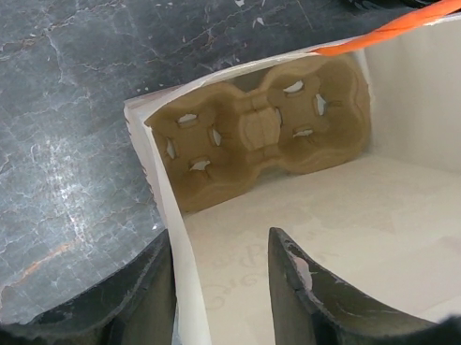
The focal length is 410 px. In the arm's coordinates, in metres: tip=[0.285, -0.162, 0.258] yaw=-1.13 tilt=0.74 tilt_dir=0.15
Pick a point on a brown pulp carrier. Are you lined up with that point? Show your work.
Brown pulp carrier: at (260, 129)
Where the gripper would land, going straight down: (160, 160)
Gap right in the picture ≈ 0.086 m
Gap up in the picture ≈ 0.029 m
Picture right, in the arm's axes = (cos(yaw), sin(yaw)) = (cos(-1.13), sin(-1.13)) = (0.427, -0.904)
Picture up, in the arm's axes = (-sin(yaw), cos(yaw)) = (0.904, 0.427)
Move = gap right · picture right + gap up · picture up = 0.086 · (0.427, -0.904) + 0.029 · (0.904, 0.427) = (0.063, -0.065) m
Target = tip + move = (0.285, -0.162) + (0.063, -0.065) = (0.348, -0.227) m
Length of the move = √(0.063² + (-0.065)²) = 0.091 m
Lined up (within 0.02 m)? 0.091 ≥ 0.02, so no
